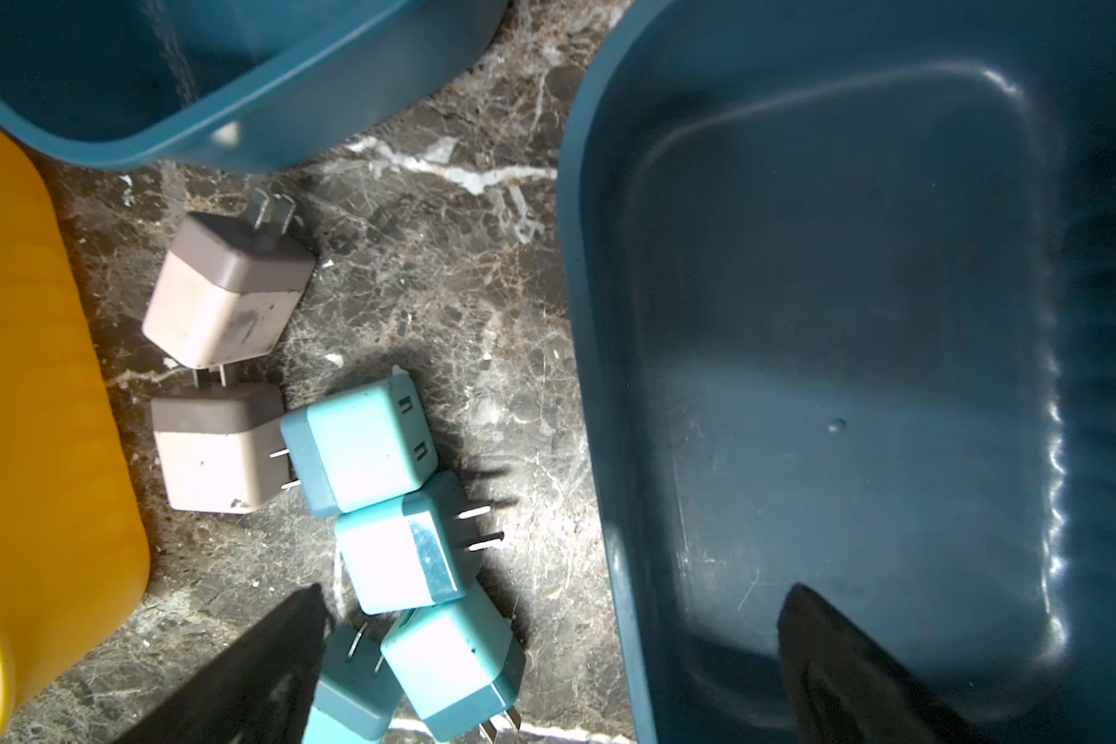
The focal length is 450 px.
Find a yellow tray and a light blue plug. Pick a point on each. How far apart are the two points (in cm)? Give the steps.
Yellow tray: at (28, 539), depth ≈ 16.4 cm
Light blue plug: at (361, 448), depth ≈ 16.4 cm
Difference across the image ≈ 12.7 cm
Depth difference = 16.4 - 16.4 = 0.0 cm
Distance = √(difference across the image² + depth difference²) = √(12.7² + 0.0²) = 12.7 cm
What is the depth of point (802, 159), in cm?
15.3
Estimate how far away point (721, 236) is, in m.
0.159
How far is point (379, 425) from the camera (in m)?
0.163
